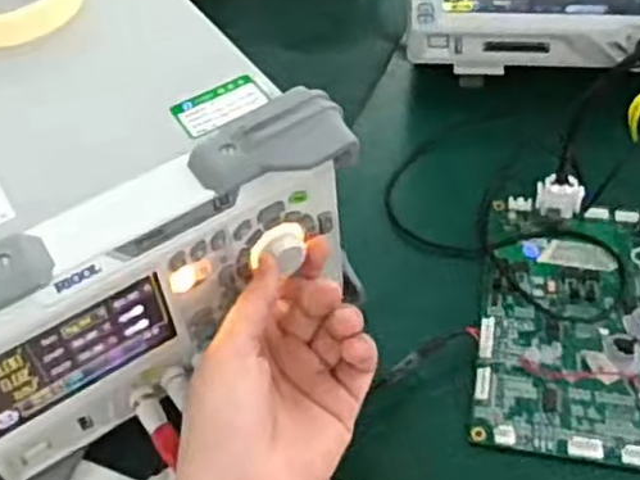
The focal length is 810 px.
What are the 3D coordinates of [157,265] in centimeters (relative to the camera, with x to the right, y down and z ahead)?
(-7.8, 1.1, 39.3)

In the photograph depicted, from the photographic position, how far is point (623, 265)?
0.53 m

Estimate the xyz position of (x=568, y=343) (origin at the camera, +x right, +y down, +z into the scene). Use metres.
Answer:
(0.151, 0.062, 0.492)

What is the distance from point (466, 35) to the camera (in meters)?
0.61

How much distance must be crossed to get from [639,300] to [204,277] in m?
0.28

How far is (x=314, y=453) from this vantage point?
1.273ft

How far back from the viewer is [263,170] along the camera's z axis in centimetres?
39.6

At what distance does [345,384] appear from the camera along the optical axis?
414 mm

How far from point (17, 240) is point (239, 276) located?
11.5cm

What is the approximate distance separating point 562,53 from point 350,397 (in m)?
0.34

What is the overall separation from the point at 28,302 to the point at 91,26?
0.21 m

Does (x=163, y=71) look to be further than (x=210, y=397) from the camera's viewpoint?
Yes

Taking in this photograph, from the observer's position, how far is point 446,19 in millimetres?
599

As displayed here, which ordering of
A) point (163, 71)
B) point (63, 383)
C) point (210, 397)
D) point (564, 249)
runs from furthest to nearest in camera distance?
point (564, 249), point (163, 71), point (63, 383), point (210, 397)

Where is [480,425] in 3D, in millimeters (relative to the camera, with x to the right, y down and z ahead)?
(91, 103, 464)

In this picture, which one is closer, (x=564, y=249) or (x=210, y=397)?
(x=210, y=397)

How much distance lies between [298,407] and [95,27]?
0.27 meters

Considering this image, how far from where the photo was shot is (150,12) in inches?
19.74

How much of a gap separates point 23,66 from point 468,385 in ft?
1.07

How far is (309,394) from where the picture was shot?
41.2 cm

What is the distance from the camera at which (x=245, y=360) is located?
15.15 inches

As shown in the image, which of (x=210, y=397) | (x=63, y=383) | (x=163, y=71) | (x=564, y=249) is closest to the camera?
(x=210, y=397)

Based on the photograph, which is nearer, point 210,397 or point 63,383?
point 210,397
